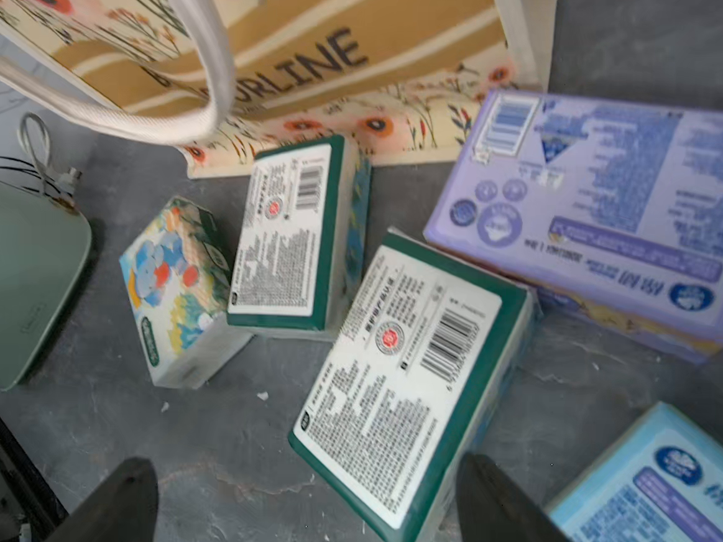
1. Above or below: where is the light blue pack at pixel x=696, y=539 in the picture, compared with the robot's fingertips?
Below
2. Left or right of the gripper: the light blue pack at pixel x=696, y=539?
right
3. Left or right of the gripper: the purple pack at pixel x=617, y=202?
right
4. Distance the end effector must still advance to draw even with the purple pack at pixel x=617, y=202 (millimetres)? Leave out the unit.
122
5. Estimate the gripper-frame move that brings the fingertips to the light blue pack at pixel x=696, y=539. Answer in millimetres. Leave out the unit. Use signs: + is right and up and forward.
[141, -70, 28]
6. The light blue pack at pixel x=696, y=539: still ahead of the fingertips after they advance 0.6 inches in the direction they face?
Yes
